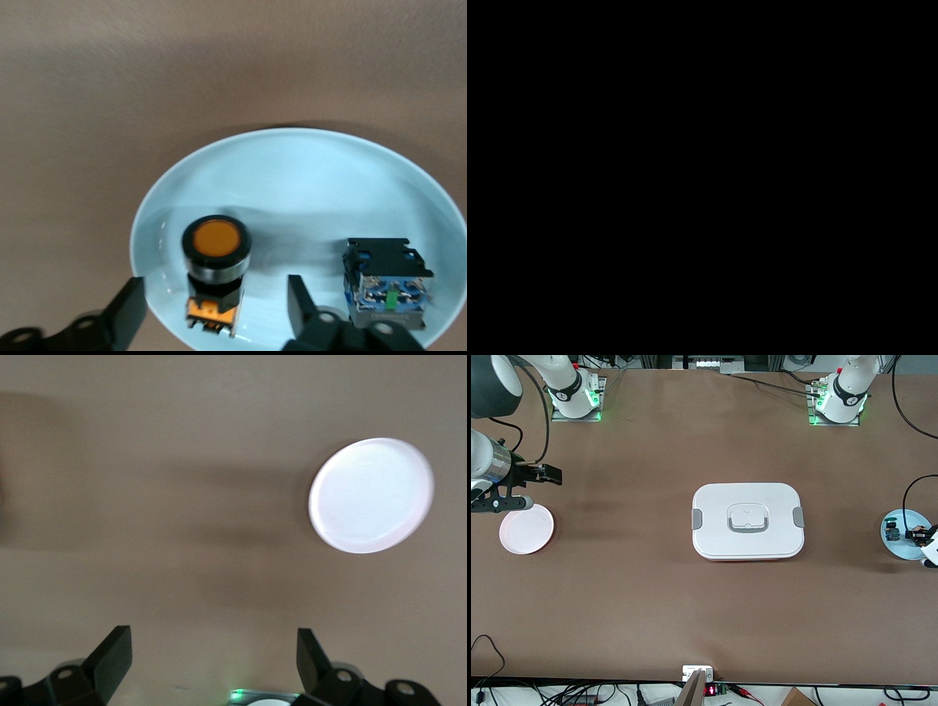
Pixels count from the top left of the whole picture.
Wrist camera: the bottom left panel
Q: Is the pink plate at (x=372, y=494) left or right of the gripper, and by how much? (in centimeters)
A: 23.6 centimeters to the right
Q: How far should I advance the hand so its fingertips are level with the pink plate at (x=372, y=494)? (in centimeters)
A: About 30.2 centimeters
